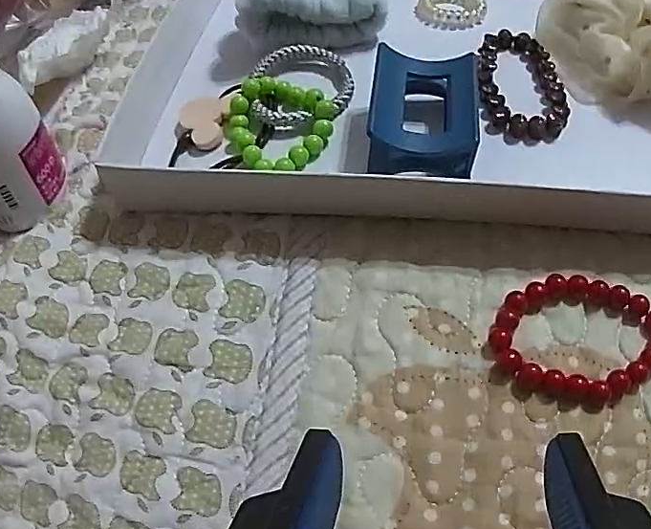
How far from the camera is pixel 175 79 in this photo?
32.2 cm

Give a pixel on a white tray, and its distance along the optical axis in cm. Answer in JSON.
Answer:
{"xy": [447, 201], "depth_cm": 23.3}

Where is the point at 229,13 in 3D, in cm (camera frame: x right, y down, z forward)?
(-6.7, -16.2, 35.7)

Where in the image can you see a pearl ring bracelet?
(449, 7)

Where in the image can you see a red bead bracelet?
(579, 340)

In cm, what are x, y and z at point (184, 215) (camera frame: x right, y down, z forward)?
(-6.6, -2.3, 26.9)

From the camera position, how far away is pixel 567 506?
0.09 m

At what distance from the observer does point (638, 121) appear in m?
0.27

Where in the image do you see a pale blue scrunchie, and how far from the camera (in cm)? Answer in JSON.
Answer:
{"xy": [308, 4], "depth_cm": 29.5}

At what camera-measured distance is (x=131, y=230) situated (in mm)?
269

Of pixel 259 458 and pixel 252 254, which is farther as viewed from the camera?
pixel 252 254

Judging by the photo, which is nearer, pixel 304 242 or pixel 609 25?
pixel 304 242

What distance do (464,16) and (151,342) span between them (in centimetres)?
25.3

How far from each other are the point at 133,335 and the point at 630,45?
0.28 m

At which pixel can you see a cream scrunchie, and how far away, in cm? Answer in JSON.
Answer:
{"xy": [643, 48], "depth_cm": 25.6}

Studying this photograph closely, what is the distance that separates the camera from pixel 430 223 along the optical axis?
0.25 meters

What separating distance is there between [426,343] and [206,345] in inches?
3.44

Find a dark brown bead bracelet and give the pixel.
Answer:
(525, 84)

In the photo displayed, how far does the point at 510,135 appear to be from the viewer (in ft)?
0.89

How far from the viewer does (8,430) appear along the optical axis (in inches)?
8.57

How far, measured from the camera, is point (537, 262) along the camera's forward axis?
0.23 meters

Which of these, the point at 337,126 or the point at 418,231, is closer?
the point at 418,231

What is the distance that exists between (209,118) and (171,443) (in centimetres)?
16.1
